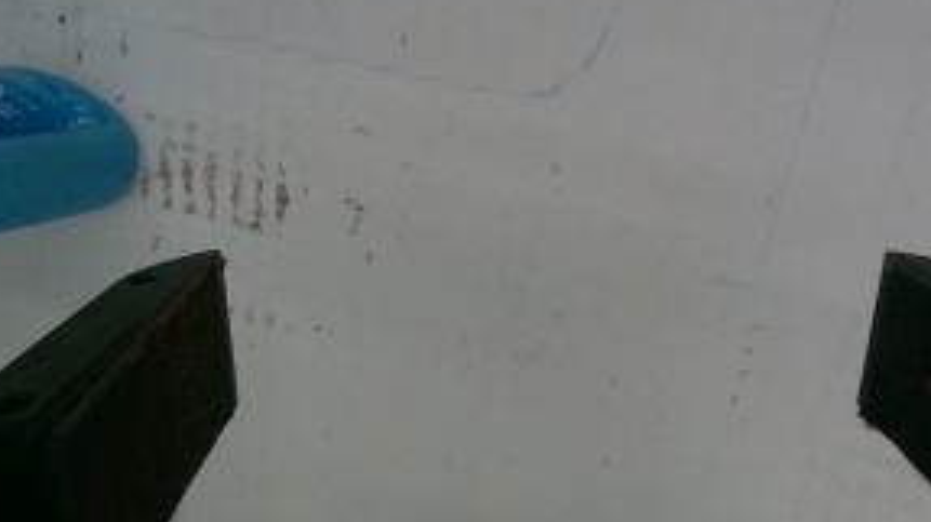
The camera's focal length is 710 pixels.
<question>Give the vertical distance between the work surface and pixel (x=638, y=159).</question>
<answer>It's 0 millimetres up.</answer>
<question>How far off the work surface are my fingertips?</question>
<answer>I'd estimate 140 millimetres.</answer>
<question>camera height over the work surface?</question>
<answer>It's 247 millimetres up.</answer>
